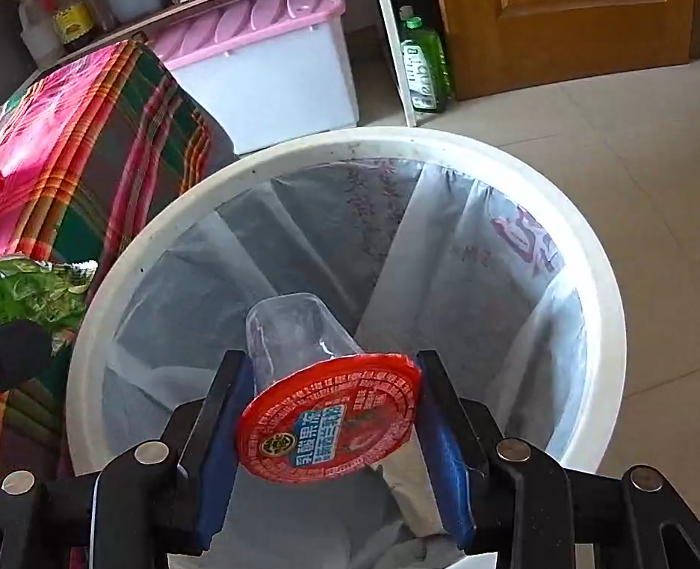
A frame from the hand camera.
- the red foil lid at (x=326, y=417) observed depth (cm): 10
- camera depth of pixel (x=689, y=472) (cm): 45
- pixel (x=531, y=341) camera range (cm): 22
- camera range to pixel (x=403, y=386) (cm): 10
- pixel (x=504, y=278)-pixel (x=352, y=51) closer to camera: pixel (x=504, y=278)
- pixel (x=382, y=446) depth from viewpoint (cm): 11
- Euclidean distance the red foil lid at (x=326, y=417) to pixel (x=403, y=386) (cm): 2
